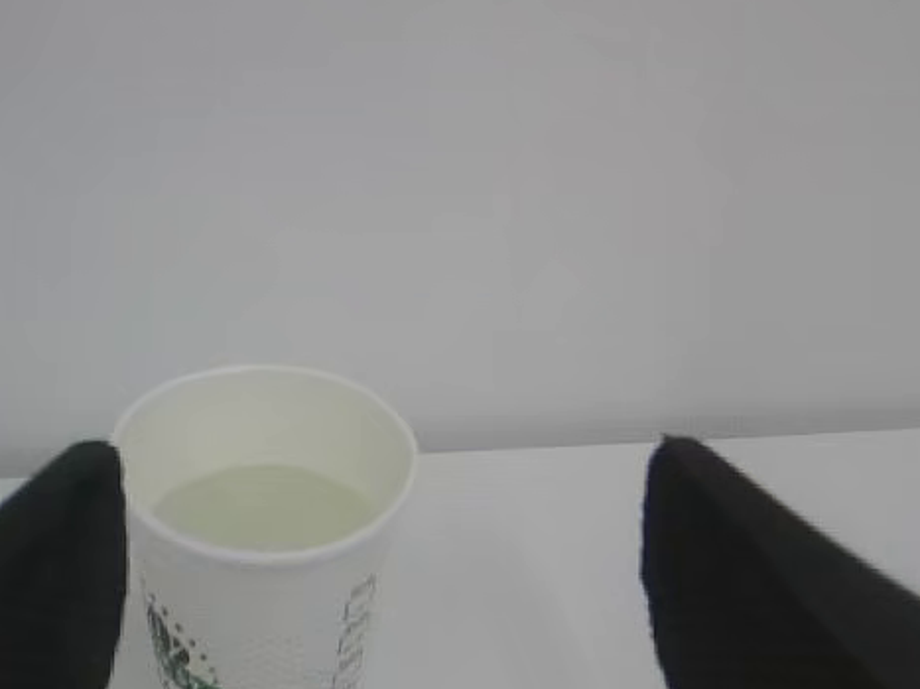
How much up or down, in end-effector terms, separates the jaws' aim from the cup at x=264, y=607? Give it in inches.
From the hand camera's perspective, the cup at x=264, y=607 is offset from the gripper centerline by 3.6 inches down.
Along the gripper's forward direction, how far do the fingertips have left to the cup at x=264, y=607? Give it in inches.
Along the gripper's pointing direction, the cup at x=264, y=607 lies ahead of the fingertips by 3.5 inches.
what's the side-to-side gap from the fingers to the cup at x=264, y=607
Give it in inches.
Relative to the jaws, the side-to-side position of the cup at x=264, y=607 is 1.1 inches to the left.
